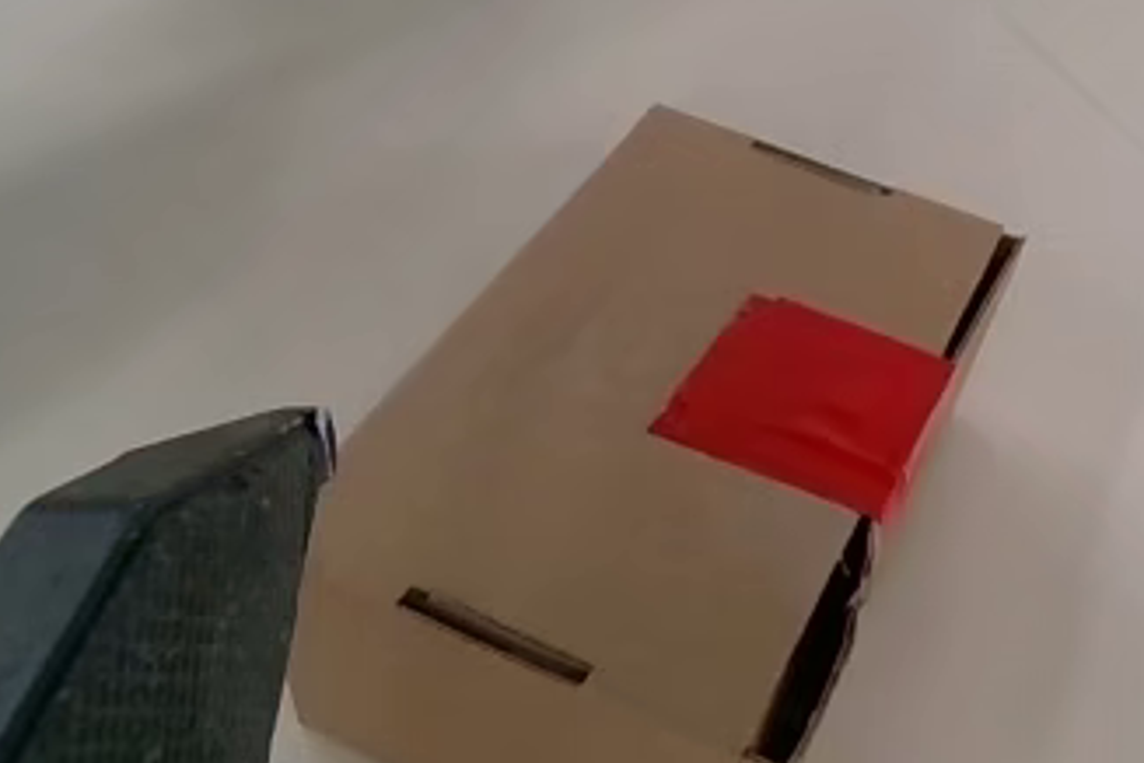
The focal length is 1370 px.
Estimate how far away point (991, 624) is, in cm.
29.2
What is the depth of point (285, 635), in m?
0.09
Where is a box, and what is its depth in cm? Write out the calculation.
Position in the image: (599, 530)
Opposite edges: (402, 380), (866, 577)
Size in pixels = sqrt((866 - 402)^2 + (577 - 380)^2) = 504 px
Physical size ≈ 9.2 cm
Depth = focal length * physical size / size in pixels = 1370 * 9.2 / 504 = 25.0 cm
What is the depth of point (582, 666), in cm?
21.1
